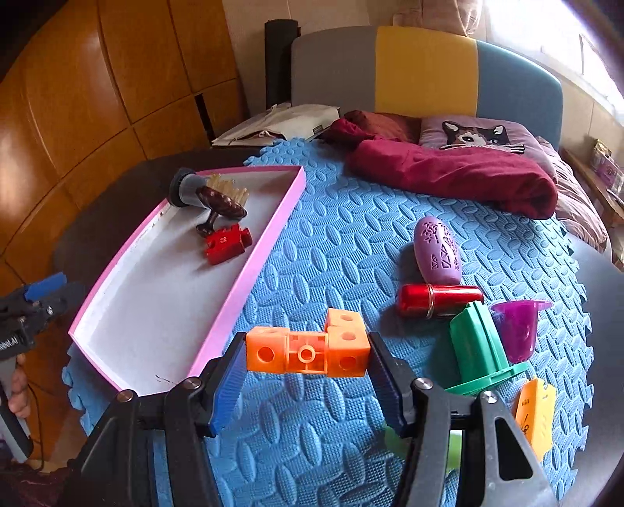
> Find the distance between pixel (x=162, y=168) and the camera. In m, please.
0.558 m
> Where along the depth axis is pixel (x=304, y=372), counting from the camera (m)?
0.106 m
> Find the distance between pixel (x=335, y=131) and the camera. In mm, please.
369 mm
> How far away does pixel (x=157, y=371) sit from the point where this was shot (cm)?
16.3 cm
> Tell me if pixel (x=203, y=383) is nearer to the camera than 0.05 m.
no
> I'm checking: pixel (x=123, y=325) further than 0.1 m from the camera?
yes
